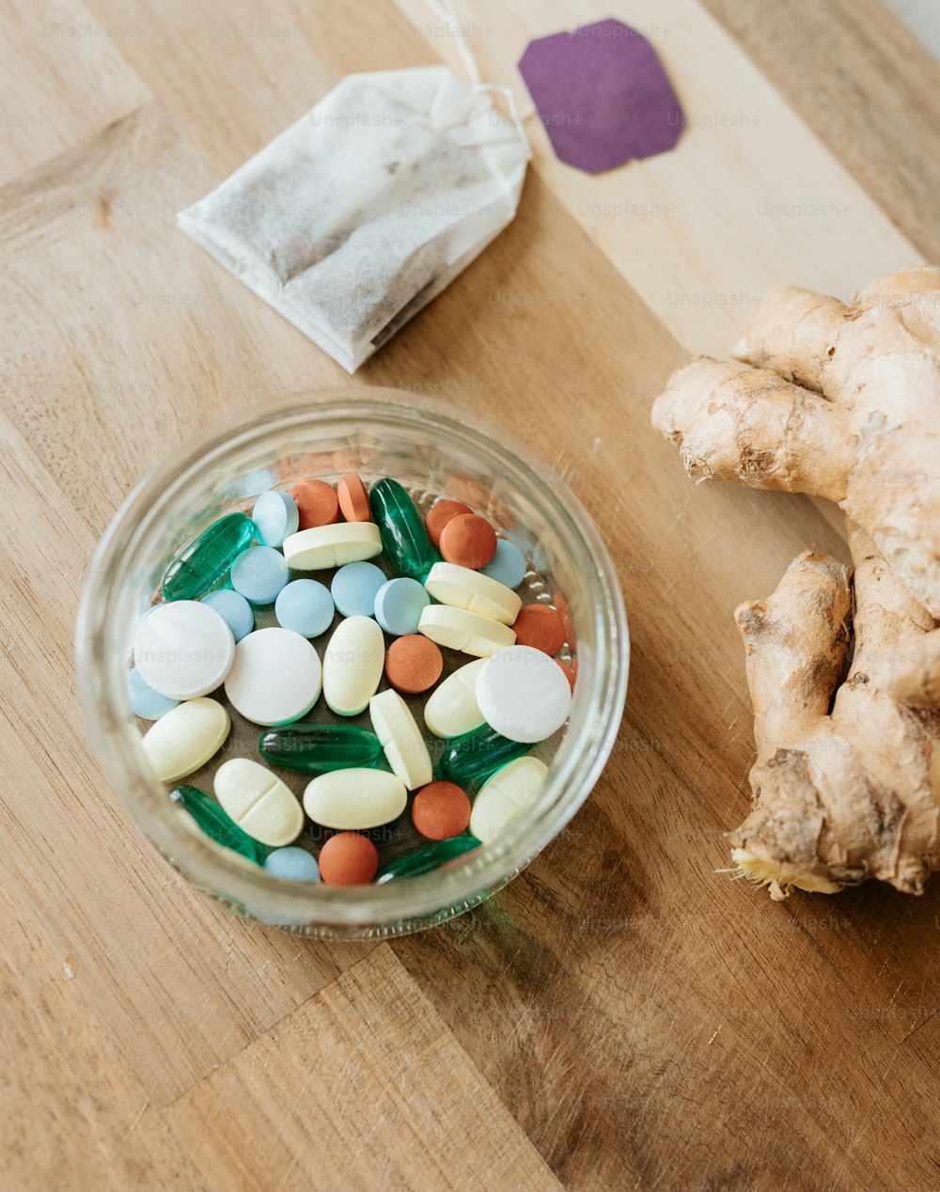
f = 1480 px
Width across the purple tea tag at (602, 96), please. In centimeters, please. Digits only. 3
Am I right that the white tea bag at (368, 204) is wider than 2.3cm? Yes.
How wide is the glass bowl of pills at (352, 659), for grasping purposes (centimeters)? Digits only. 10
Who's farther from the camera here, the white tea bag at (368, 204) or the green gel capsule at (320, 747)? white tea bag
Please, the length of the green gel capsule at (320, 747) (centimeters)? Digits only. 2
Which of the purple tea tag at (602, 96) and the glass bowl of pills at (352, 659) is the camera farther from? purple tea tag
